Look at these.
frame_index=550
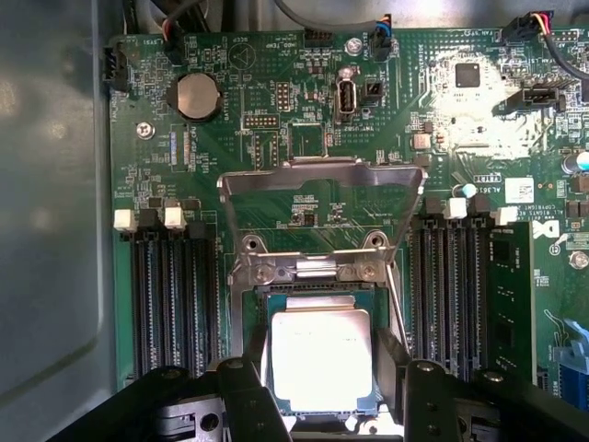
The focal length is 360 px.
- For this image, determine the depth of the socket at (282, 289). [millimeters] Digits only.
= 159
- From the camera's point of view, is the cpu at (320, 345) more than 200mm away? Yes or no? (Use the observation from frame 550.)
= no
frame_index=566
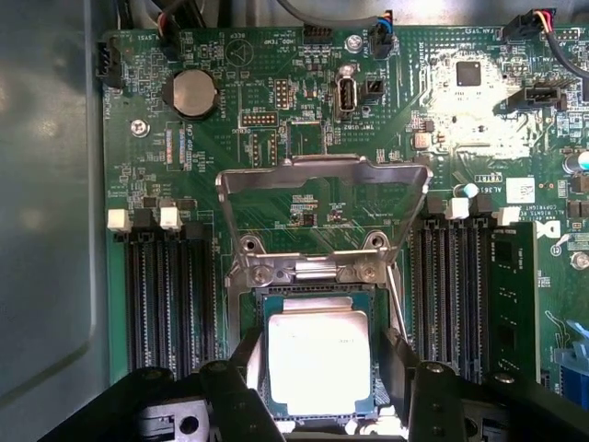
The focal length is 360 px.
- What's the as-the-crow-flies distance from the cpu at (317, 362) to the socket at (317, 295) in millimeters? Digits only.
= 28
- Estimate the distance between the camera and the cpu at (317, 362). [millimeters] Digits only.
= 151
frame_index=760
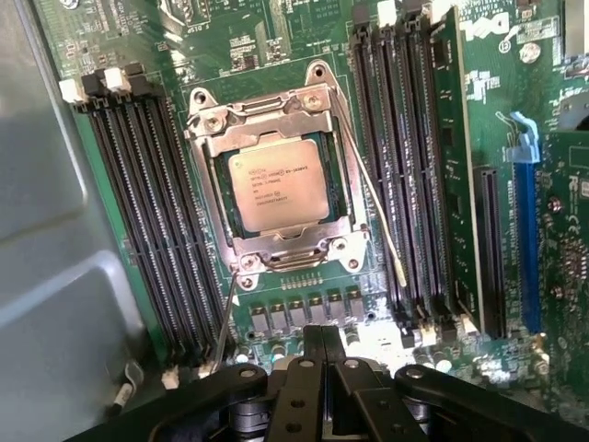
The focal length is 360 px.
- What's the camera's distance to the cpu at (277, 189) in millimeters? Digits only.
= 171
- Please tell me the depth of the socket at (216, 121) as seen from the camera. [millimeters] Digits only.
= 166
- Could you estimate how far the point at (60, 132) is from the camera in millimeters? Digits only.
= 166
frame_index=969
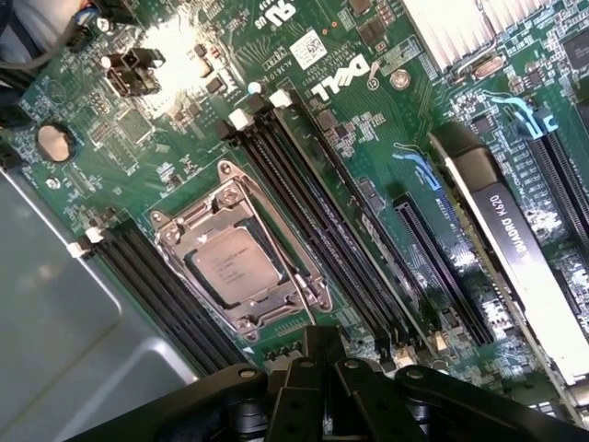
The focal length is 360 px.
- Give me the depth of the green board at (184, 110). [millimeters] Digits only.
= 182
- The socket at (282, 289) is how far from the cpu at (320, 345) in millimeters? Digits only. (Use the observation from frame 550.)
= 29
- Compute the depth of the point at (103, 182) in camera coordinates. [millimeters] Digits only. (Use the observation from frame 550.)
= 159
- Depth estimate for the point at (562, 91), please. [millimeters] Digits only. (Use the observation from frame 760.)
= 163
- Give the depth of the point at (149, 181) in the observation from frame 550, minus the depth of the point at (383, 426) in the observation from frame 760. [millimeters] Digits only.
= 90
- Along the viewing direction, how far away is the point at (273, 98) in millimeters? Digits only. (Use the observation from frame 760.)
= 162
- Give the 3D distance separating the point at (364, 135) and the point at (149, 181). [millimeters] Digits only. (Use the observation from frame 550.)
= 99
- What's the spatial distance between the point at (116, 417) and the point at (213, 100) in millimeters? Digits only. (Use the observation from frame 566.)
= 122
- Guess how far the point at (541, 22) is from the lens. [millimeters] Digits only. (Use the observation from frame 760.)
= 156
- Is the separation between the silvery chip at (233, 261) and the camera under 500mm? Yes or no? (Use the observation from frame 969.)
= yes
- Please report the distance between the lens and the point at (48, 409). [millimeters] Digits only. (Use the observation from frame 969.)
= 180
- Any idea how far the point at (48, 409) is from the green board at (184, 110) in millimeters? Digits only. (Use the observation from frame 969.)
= 165
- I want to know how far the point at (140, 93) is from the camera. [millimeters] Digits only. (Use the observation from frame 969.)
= 179
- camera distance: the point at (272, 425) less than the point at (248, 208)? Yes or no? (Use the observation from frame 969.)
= yes
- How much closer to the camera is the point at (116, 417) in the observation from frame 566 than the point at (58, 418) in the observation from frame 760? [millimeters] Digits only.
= 57
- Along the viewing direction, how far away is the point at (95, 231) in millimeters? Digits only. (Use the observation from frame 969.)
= 204
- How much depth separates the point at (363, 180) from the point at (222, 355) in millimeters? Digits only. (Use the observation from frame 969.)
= 68
